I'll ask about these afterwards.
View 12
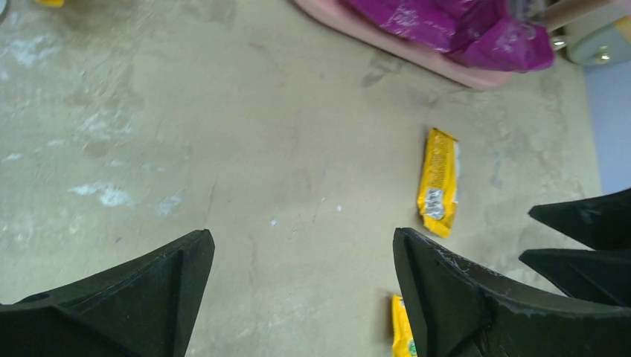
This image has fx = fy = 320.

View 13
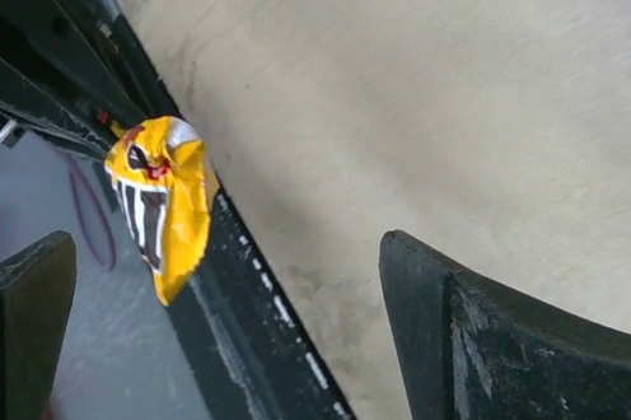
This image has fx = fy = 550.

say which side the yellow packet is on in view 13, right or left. left
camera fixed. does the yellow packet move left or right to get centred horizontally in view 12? left
